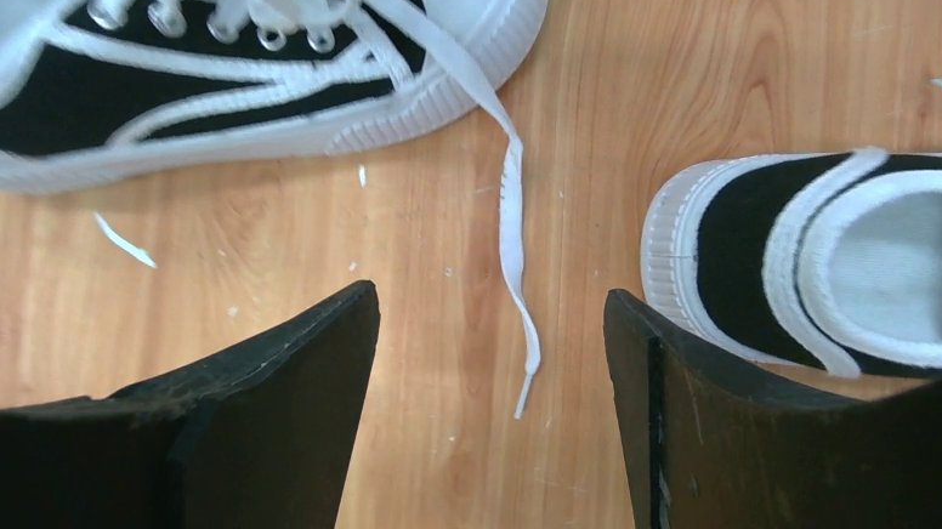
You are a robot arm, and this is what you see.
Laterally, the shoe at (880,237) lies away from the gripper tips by 5 inches right.
